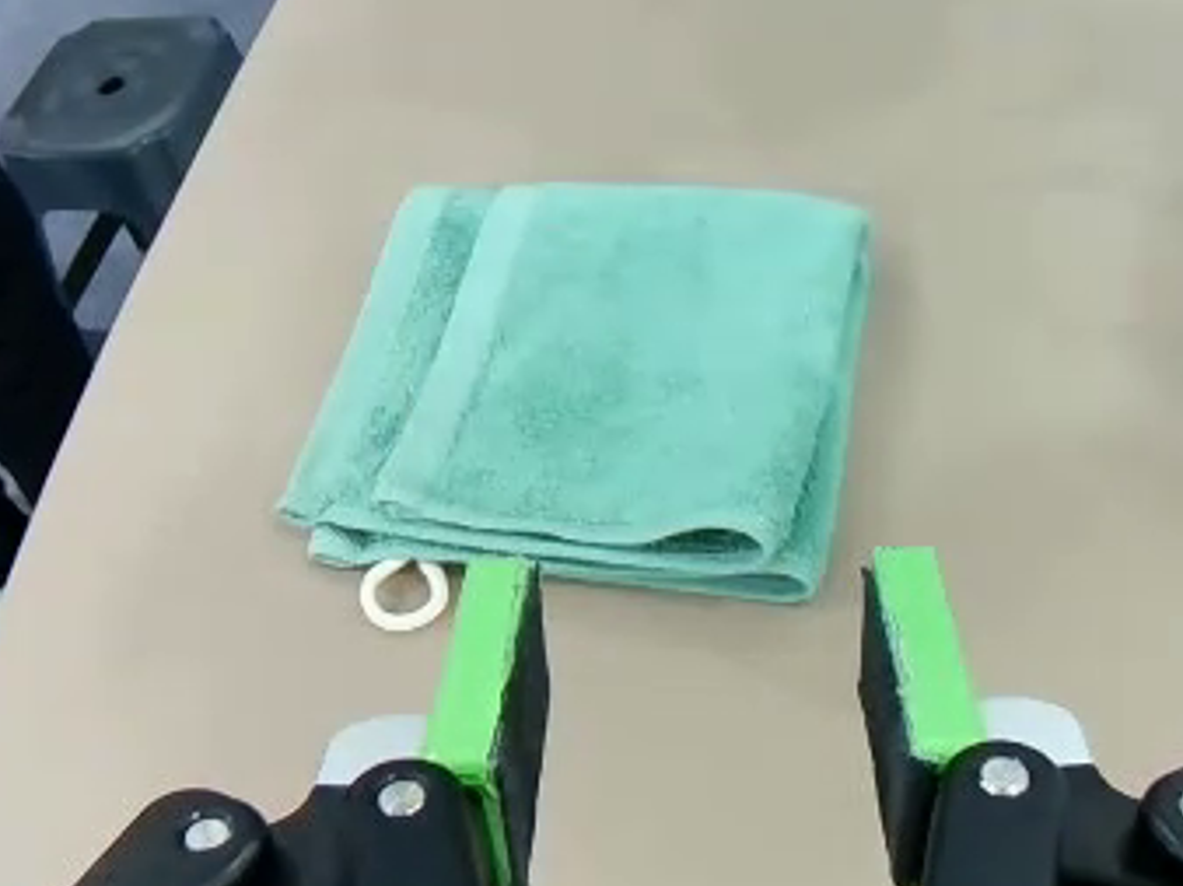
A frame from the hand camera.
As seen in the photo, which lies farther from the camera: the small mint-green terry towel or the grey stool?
the grey stool
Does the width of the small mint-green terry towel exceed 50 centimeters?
no
